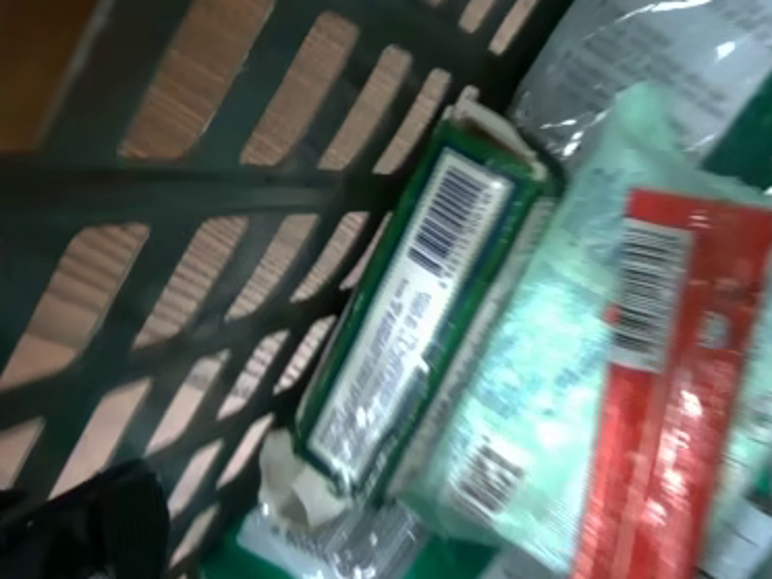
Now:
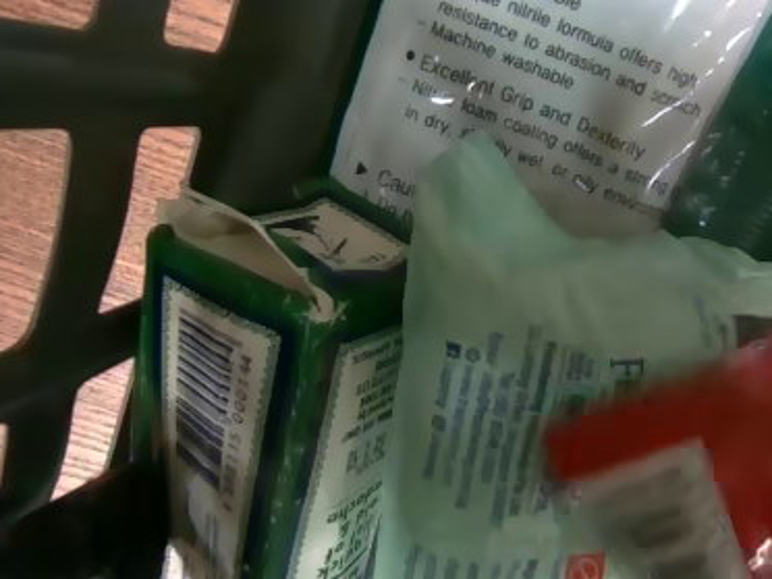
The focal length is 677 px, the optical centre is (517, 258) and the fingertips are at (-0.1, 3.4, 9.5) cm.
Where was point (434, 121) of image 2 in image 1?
[573, 94]
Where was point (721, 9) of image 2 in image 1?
[744, 62]
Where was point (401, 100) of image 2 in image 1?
[557, 79]
